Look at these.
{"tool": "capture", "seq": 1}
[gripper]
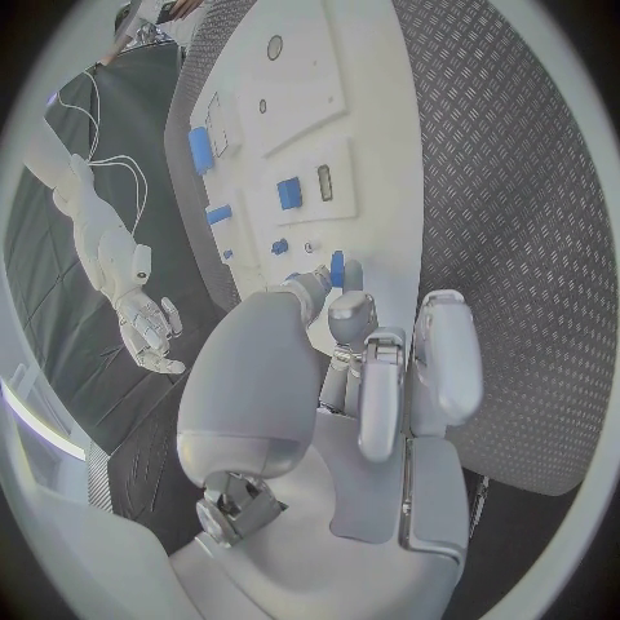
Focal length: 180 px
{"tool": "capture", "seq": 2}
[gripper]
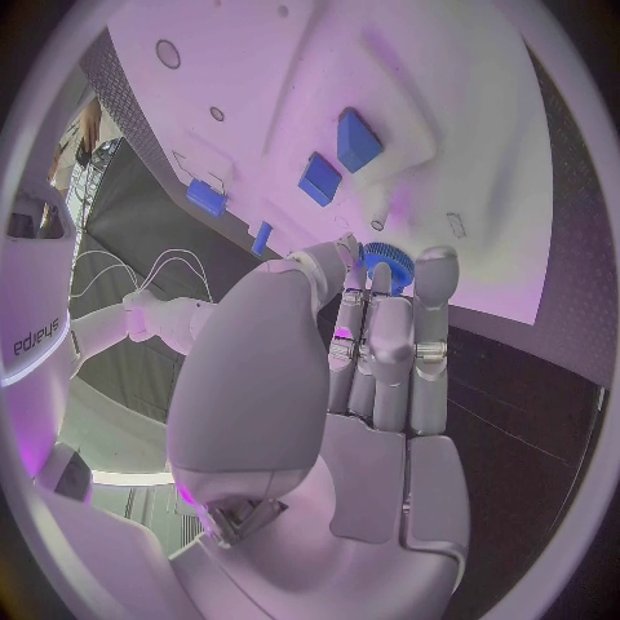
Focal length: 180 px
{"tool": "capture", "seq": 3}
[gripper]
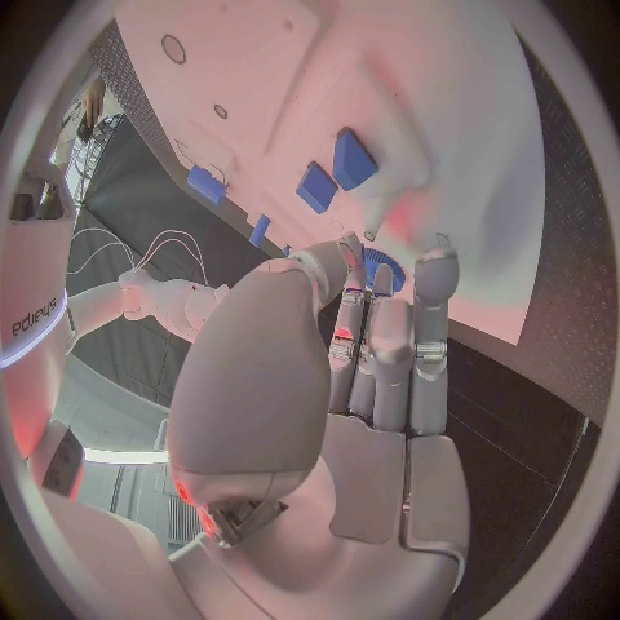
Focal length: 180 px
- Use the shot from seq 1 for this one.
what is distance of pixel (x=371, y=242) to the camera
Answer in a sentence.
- Pixel (x=371, y=242) sits about 143 millimetres away.
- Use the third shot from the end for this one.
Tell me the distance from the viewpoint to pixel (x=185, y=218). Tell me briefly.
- Somewhere near 488 millimetres.
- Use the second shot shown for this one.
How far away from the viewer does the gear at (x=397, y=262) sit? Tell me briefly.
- 151 millimetres from the camera.
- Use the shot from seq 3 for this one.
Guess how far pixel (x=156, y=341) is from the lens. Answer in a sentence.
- It's 891 millimetres away.
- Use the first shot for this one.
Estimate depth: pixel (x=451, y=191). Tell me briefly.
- Around 88 millimetres.
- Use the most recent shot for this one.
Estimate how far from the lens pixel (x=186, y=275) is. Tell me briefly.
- 961 millimetres from the camera.
